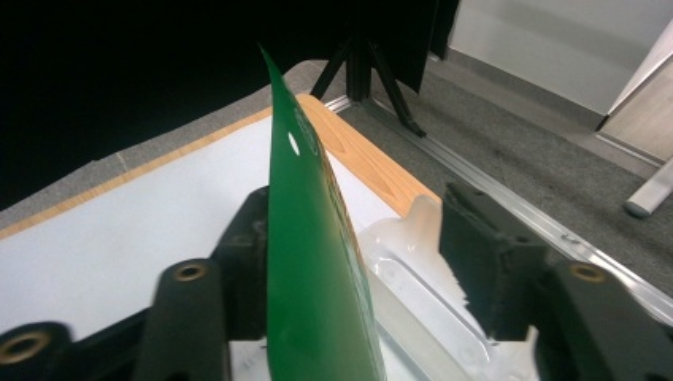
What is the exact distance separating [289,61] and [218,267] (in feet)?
4.74

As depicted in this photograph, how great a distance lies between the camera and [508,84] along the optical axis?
1.55 metres

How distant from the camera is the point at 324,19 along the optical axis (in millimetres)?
1345

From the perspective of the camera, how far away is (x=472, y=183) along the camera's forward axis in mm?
1230

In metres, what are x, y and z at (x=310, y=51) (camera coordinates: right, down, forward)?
(-0.106, -0.576, 1.432)

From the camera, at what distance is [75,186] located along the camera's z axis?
1267mm

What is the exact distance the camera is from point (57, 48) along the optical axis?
870mm

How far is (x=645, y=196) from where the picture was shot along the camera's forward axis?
3.638 feet

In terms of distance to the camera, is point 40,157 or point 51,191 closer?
point 40,157

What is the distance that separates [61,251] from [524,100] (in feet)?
5.47

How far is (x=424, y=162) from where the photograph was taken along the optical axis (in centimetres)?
133.3

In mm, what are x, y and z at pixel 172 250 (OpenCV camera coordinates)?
(-163, 60, 343)

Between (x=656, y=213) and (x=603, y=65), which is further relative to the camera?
(x=603, y=65)

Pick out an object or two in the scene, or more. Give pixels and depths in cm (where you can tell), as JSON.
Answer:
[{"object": "container", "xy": [413, 275], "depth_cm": 30.9}, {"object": "packet", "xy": [310, 262]}]

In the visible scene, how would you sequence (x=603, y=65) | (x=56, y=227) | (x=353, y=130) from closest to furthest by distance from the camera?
(x=56, y=227)
(x=353, y=130)
(x=603, y=65)

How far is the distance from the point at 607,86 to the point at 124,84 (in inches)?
65.17

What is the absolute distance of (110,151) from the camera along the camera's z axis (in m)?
1.17

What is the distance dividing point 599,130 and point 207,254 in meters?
1.59
